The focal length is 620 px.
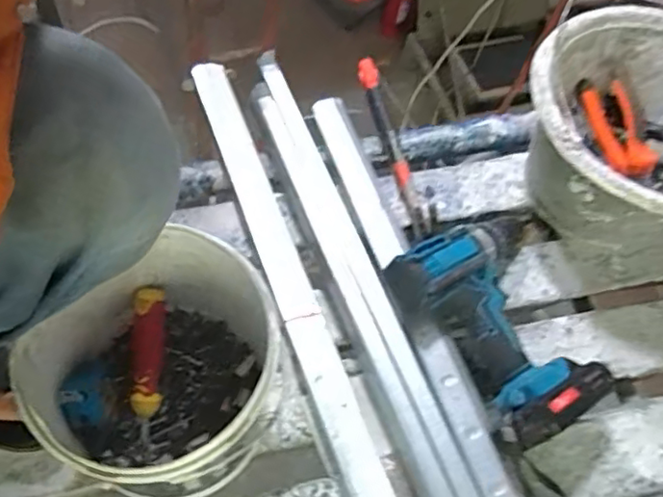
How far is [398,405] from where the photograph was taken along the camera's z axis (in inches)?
22.41

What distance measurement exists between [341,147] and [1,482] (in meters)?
0.495

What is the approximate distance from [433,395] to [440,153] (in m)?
0.320

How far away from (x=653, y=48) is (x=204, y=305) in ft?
1.822

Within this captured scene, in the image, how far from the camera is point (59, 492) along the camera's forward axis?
1.738ft

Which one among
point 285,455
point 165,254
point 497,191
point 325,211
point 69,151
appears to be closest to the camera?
point 69,151

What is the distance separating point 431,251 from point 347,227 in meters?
0.098

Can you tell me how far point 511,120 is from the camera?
787 mm

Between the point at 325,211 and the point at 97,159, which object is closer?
the point at 97,159

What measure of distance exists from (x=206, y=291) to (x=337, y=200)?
190 mm

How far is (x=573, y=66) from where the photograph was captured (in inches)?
28.07

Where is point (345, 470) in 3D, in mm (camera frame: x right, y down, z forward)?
(12, 197, 550)

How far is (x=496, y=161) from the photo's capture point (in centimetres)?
75.3

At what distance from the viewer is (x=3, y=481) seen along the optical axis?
20.71 inches

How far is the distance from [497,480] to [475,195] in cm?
31.8

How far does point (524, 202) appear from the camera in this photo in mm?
740

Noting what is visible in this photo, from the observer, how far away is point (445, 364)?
607mm

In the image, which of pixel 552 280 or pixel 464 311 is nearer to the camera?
pixel 464 311

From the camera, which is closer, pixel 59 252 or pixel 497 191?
pixel 59 252

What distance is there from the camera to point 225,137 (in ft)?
2.323

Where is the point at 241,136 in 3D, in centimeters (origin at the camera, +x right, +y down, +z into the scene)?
(-10.5, -12.9, 70.5)

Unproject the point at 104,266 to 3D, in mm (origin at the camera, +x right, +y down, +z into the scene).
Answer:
(-107, 8, 280)

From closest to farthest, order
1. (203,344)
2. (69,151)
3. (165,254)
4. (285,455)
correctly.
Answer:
(69,151), (165,254), (203,344), (285,455)
